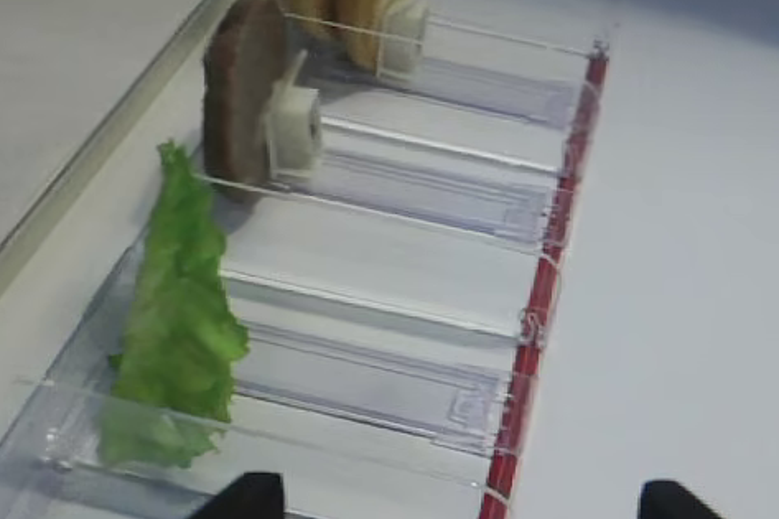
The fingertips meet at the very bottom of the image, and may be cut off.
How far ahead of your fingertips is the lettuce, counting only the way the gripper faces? The lettuce is 5.9 inches ahead.
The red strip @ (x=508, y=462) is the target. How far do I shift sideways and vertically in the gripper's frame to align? The gripper should go 0.6 inches right and 3.7 inches down.
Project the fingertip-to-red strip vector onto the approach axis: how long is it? Roughly 7.1 inches ahead of the tips.
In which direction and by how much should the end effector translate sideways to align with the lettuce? Looks like 3.9 inches left.
